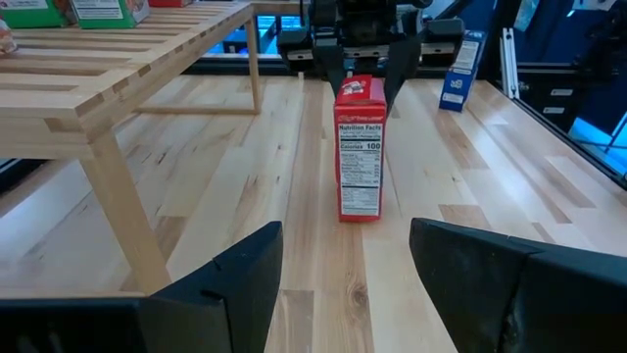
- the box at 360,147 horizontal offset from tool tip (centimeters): right: 2.8
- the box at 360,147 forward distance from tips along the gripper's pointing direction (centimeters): 17.9
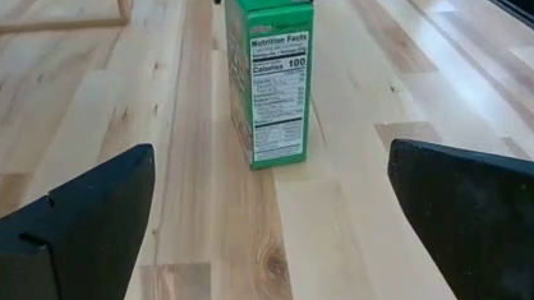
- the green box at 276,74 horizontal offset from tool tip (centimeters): right: 1.8
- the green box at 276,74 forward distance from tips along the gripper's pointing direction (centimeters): 16.3
